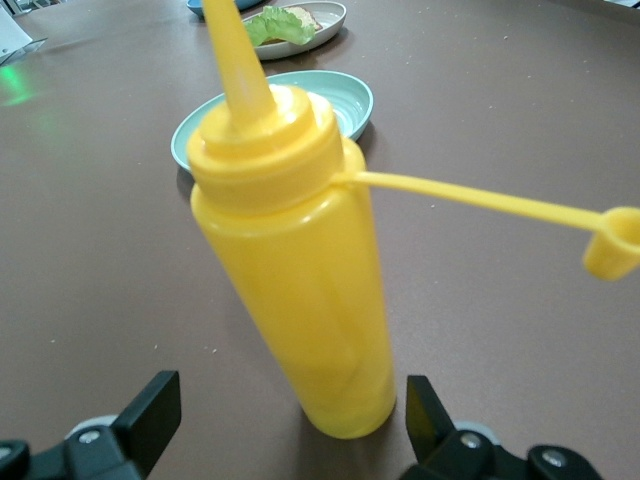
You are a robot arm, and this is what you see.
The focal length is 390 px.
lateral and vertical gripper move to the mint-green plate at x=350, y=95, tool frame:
Right 4 centimetres; up 18 centimetres
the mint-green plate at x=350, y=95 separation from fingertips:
31 centimetres
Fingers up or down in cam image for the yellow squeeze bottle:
Up
